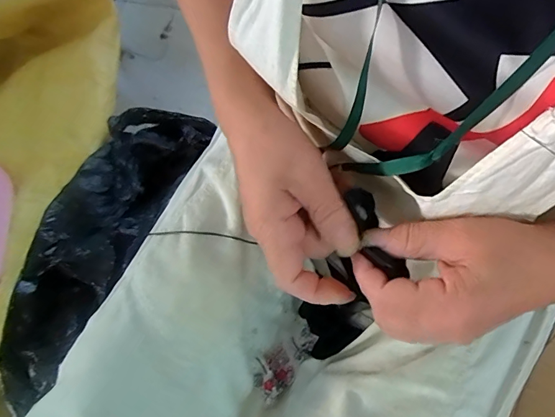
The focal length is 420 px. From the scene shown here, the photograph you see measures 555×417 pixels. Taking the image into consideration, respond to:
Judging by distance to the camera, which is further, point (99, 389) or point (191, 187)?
point (191, 187)

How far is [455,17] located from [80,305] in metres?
0.54

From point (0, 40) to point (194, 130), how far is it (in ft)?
1.31

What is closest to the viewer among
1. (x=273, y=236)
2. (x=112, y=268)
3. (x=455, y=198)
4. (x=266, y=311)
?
(x=455, y=198)

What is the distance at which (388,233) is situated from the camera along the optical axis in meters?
0.26

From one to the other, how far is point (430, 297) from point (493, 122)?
0.10 meters

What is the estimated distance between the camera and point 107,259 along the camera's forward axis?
538 mm

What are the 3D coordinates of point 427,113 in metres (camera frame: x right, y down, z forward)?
(0.092, -0.058, 0.251)

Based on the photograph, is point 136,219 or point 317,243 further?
point 136,219

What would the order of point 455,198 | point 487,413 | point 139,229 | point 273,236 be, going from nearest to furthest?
1. point 455,198
2. point 273,236
3. point 487,413
4. point 139,229

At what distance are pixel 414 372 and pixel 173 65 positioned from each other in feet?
3.07

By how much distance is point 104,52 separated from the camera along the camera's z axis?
0.76m

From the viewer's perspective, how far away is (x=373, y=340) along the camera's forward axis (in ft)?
1.08

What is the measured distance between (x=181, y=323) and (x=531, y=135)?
0.856 ft

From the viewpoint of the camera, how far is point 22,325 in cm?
54.8

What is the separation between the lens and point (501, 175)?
198 mm

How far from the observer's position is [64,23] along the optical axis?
856 mm

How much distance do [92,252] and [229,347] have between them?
0.987ft

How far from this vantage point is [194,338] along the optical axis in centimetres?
32.1

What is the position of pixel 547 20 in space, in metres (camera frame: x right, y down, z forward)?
(0.109, -0.075, 0.163)

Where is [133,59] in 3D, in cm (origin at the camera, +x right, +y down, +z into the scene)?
(-33.3, -34.5, 99.3)

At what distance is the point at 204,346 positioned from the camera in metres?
0.33
